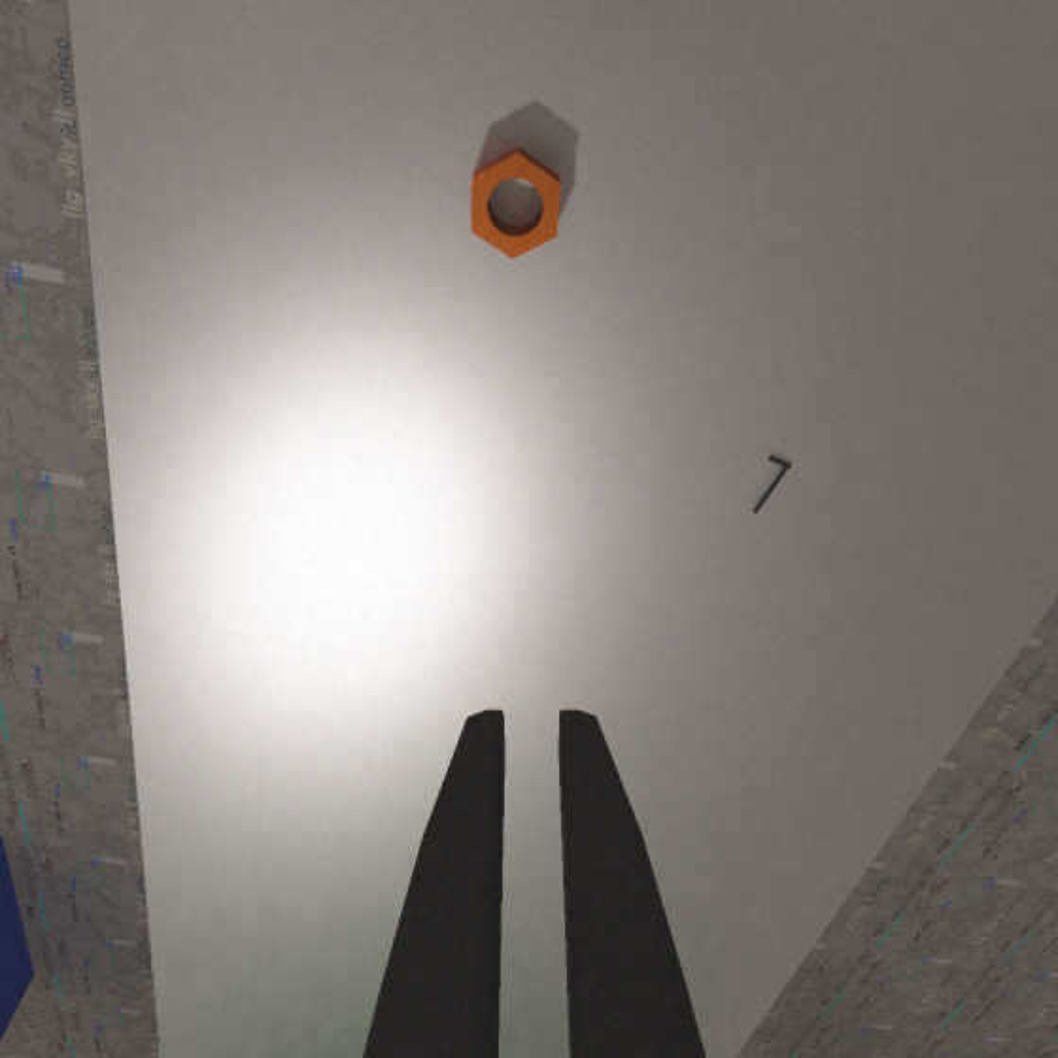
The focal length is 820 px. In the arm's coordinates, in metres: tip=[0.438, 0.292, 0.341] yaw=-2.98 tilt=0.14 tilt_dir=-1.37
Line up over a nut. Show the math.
Nut: at (511, 233)
Going straight down, the gripper lands at: (531, 215)
Error right in the picture ~ -0.010 m
Error up in the picture ~ -0.003 m
Picture right, in the arm's axes = (cos(yaw), sin(yaw)) = (cos(-2.98), sin(-2.98)) = (-0.987, -0.161)
Picture up, in the arm's axes = (-sin(yaw), cos(yaw)) = (0.161, -0.987)
Move = error right * picture right + error up * picture up = -0.010 * (-0.987, -0.161) + (-0.003) * (0.161, -0.987) = (0.009, 0.005) m
Goal = tip + move = (0.438, 0.292) + (0.009, 0.005) = (0.447, 0.297) m
Length of the move = sqrt(0.009**2 + 0.005**2) = 0.010 m
Lined up before moving (within 0.02 m)? 0.010 < 0.02, so yes
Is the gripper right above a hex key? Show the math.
Hex key: at (775, 482)
Going straight down, the gripper lands at: (531, 215)
Error right in the picture ~ 0.134 m
Error up in the picture ~ -0.142 m
Picture right, in the arm's axes = (cos(yaw), sin(yaw)) = (cos(-2.98), sin(-2.98)) = (-0.987, -0.161)
Picture up, in the arm's axes = (-sin(yaw), cos(yaw)) = (0.161, -0.987)
Move = error right * picture right + error up * picture up = 0.134 * (-0.987, -0.161) + (-0.142) * (0.161, -0.987) = (-0.155, 0.119) m
Goal = tip + move = (0.438, 0.292) + (-0.155, 0.119) = (0.283, 0.411) m
Length of the move = sqrt((-0.155)**2 + 0.119**2) = 0.195 m
Lined up (within 0.02 m)? 0.195 >= 0.02, so no
